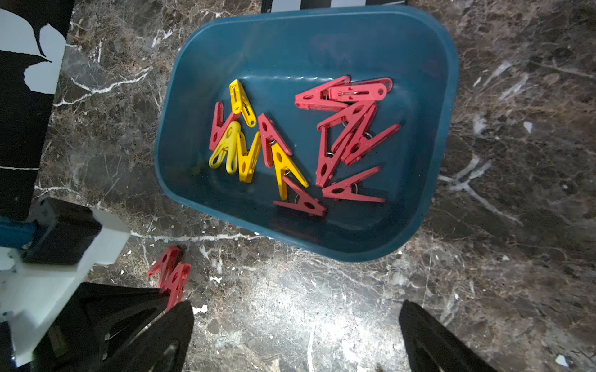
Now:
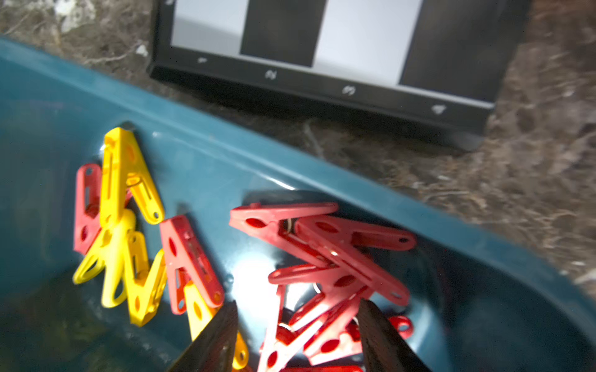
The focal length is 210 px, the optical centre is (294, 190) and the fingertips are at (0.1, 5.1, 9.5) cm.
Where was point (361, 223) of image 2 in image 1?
[363, 84]
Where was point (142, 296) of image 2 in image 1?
[247, 161]
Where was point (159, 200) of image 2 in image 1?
[253, 114]
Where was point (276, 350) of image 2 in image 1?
[325, 163]
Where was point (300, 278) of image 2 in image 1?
[334, 118]
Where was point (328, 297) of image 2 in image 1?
[351, 121]
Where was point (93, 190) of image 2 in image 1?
[221, 116]
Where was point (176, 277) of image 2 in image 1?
[265, 145]
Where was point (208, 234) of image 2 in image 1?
[281, 124]
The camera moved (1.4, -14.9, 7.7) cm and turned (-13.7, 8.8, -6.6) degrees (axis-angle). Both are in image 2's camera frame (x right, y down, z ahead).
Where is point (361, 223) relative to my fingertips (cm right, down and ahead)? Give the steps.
Same point in image 1: (363, 84)
Lens distortion: small, but non-square pixels can throw off triangulation
Depth ~ 10.1 cm
Right of the camera = (x - centre x) * depth / focal length = (361 - 294) * 10.1 / 210 = 3.2 cm
Down from the camera = (y - centre y) * depth / focal length = (223 - 190) * 10.1 / 210 = 1.6 cm
From the fingertips = (right, down, depth) - fingertips = (3.2, 1.6, 10.1) - (0.1, 5.1, 9.5) = (3.1, -3.5, 0.6) cm
Between the fingers? no
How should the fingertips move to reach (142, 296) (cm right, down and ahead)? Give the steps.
Same point in image 1: (247, 161)
Lens distortion: small
With the camera's turn undone = (247, 161) rotated by (13.7, -8.8, 6.6) degrees = (214, 96)
Shift in y = 96 - 296 = -200 px
Pixels from centre = 96 - 190 = -94 px
Depth = (focal length * move down - pixels from centre * move ahead) / shift = (210 * (-14.9) - (-94) * 7.7) / (-200) = (-3129 - (-723.8)) / (-200) = -2405.2 / (-200) = 12.0 cm
Right of the camera ~ -8.7 cm
Down from the camera ~ 5.7 cm
From the fingertips = (right, down, depth) - fingertips = (-8.7, 5.7, 12.0) - (0.1, 5.1, 9.5) = (-8.8, 0.6, 2.5) cm
Between the fingers? no
